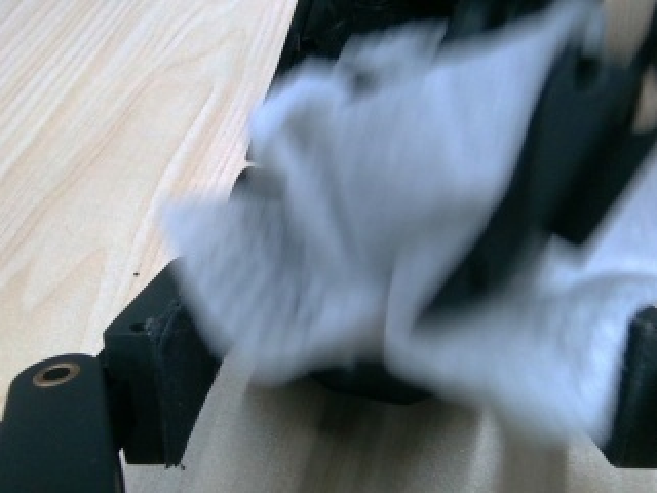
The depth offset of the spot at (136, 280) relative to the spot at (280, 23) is -1.8 in.
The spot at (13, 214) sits 5.9 in from the camera.
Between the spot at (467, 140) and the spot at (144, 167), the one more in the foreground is the spot at (467, 140).
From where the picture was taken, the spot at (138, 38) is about 7.4 in away.
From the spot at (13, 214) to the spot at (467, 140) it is 6.3 in.
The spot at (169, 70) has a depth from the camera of 6.9 in.
